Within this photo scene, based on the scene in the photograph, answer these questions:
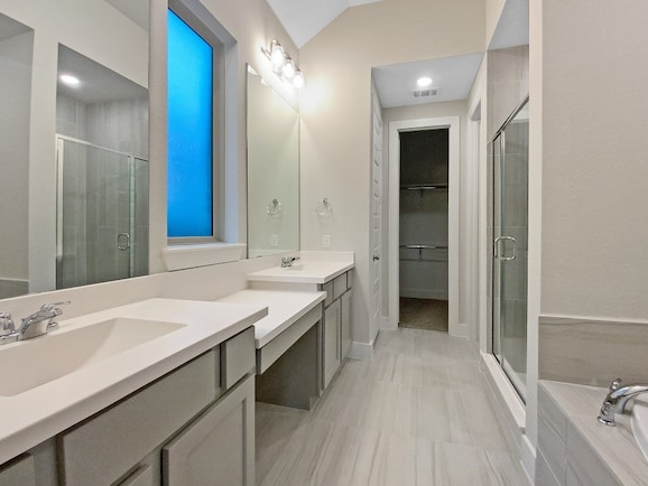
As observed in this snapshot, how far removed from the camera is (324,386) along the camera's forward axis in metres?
1.82

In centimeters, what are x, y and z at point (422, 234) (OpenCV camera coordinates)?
(157, -13, 476)

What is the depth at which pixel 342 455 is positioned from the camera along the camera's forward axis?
1426 millimetres

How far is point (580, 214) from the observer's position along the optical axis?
1178 mm

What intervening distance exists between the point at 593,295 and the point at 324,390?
147cm

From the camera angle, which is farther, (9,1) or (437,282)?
(437,282)

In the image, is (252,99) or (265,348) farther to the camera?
(252,99)

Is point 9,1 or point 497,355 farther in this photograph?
point 497,355

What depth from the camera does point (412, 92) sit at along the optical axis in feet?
9.41

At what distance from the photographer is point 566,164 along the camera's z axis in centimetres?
119

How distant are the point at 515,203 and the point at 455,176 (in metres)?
1.19

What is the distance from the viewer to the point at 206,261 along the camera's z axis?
1.53 meters

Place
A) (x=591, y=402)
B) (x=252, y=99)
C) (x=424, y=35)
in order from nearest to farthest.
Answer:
1. (x=591, y=402)
2. (x=252, y=99)
3. (x=424, y=35)

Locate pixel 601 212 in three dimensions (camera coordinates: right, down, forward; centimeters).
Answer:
(111, -12, 116)

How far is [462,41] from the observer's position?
228cm

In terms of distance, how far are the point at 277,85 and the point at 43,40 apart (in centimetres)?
157

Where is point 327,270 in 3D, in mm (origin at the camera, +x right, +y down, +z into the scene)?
(30, 190, 2053)

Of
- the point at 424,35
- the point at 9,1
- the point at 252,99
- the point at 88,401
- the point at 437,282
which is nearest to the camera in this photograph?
the point at 88,401

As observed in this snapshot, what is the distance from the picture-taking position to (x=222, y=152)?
183 cm

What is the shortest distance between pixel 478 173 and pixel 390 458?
2.54 m

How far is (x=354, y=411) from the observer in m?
1.78

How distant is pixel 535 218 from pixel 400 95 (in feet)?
7.03

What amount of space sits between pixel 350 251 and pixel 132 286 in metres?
1.66
